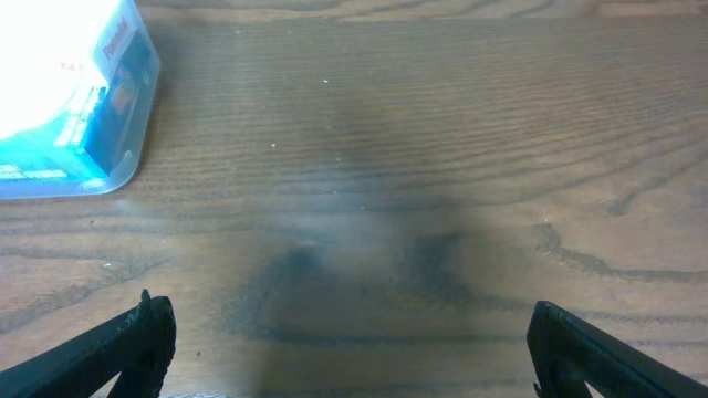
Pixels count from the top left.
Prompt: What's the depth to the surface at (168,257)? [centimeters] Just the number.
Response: 18.5

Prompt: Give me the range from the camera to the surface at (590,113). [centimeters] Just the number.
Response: 25.0

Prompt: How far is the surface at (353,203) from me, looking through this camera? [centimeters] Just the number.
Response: 20.6

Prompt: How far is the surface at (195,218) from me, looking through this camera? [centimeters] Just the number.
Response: 19.5

